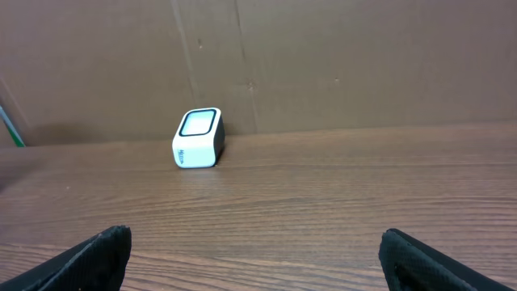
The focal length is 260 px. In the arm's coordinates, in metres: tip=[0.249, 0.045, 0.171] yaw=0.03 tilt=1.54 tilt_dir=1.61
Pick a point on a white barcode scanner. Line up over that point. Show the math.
White barcode scanner: pixel (198, 141)
Going straight down, the gripper lands: below the picture
Offset right in the picture ≈ -0.138 m
Offset up in the picture ≈ 0.393 m
Picture right, in the arm's axes = (cos(yaw), sin(yaw)) = (cos(0.03), sin(0.03)) = (1.000, 0.030)
Picture up, in the arm's axes = (-sin(yaw), cos(yaw)) = (-0.030, 1.000)
Move = offset right × picture right + offset up × picture up = -0.138 × (1.000, 0.030) + 0.393 × (-0.030, 1.000) = (-0.150, 0.389) m
Goal = tip + move = (0.249, 0.045) + (-0.150, 0.389) = (0.099, 0.434) m
Distance to move = √((-0.150)² + 0.389²) = 0.417 m
Already lined up (within 0.02 m)? 0.417 ≥ 0.02, so no
